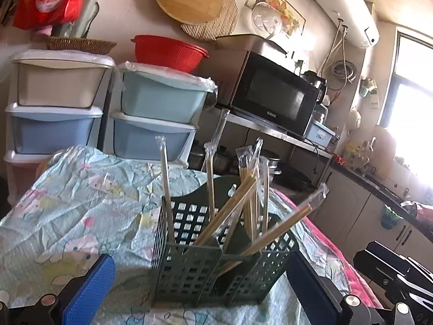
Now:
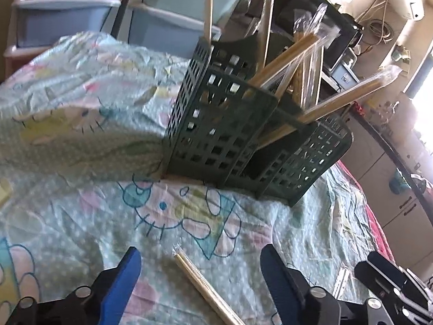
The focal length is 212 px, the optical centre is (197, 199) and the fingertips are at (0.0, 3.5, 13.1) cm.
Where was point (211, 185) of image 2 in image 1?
[188, 304]
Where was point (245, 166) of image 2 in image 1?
[212, 288]
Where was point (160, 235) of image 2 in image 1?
out of view
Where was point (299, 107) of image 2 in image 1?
[248, 238]
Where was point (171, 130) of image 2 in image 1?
[155, 263]
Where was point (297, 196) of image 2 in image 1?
[263, 294]
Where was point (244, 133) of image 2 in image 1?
[203, 273]
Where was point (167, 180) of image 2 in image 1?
[154, 308]
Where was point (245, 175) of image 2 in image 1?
[213, 294]
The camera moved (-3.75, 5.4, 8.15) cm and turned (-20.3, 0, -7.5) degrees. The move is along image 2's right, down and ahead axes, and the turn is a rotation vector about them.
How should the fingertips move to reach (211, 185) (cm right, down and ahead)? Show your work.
In image 1: (188, 304)
Lens distortion: too large to triangulate
Depth by eye: about 20.7 cm
Right of the camera = (x - centre x) * depth / focal length = (211 - 197) * 20.7 / 212 = 1.4 cm
Down from the camera = (y - centre y) * depth / focal length = (185 - 199) * 20.7 / 212 = -1.4 cm
From the fingertips = (right, down, depth) - fingertips = (1.4, -1.4, 20.7) - (0.0, 3.5, 13.1) = (1.4, -4.9, 7.6) cm
Between the fingers? no
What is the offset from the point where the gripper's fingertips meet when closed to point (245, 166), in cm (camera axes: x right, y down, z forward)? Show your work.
In image 1: (212, 288)
Lens distortion: too large to triangulate
Depth by eye: about 20.3 cm
Right of the camera: about 4.8 cm
Down from the camera: about -3.3 cm
From the fingertips = (right, down, depth) - fingertips = (4.8, -3.3, 20.3) - (0.0, 3.5, 13.1) = (4.8, -6.8, 7.2) cm
Between the fingers? no
